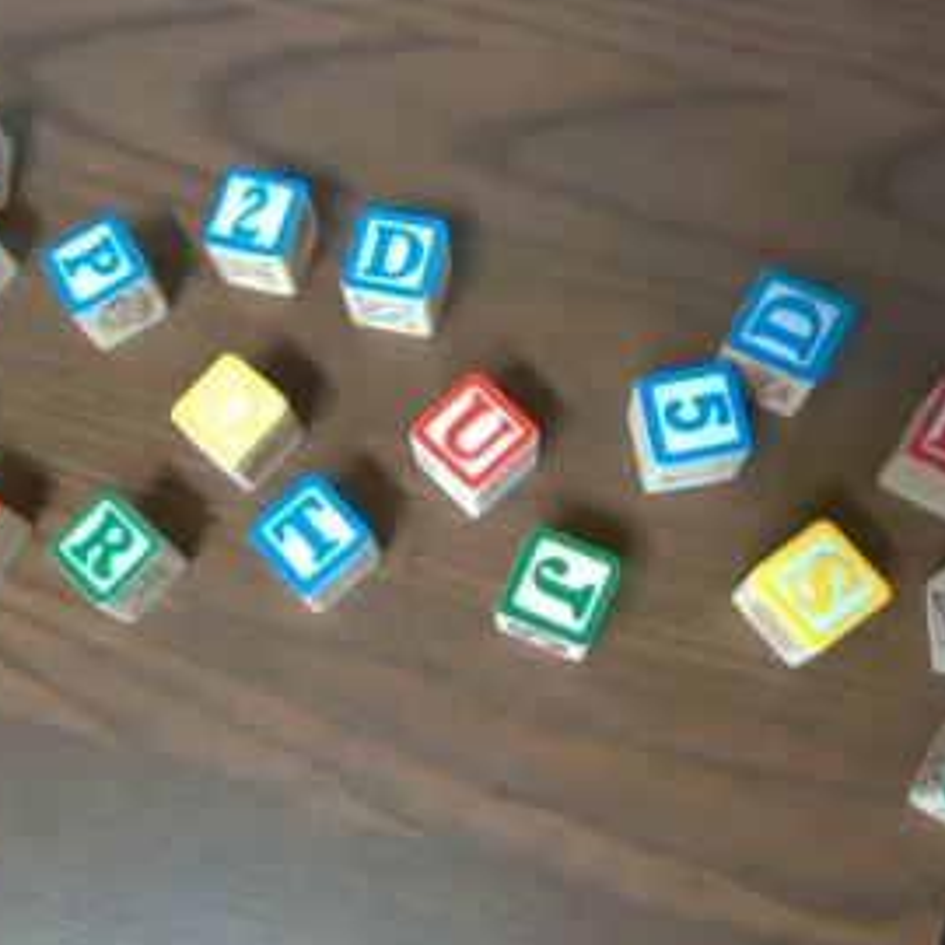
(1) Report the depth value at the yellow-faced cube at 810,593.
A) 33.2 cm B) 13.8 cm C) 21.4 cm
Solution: A) 33.2 cm
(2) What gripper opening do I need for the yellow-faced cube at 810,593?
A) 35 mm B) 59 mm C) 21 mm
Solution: A) 35 mm
